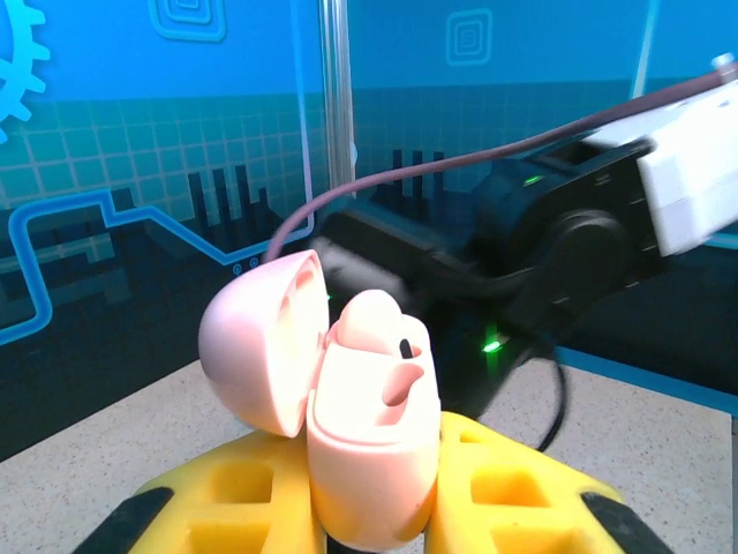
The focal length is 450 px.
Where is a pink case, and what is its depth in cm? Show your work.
Pixel: (283, 372)
Edge pixels: (249, 271), (432, 500)
Span in the image = √((432 - 249)² + (500 - 271)²) = 293 px
Physical span ≈ 4.4 cm
Depth = focal length · physical span / span in the image = 450 · 4.4 / 293 = 6.8 cm
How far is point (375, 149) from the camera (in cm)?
85.8
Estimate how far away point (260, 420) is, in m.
0.064
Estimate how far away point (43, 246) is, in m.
0.536
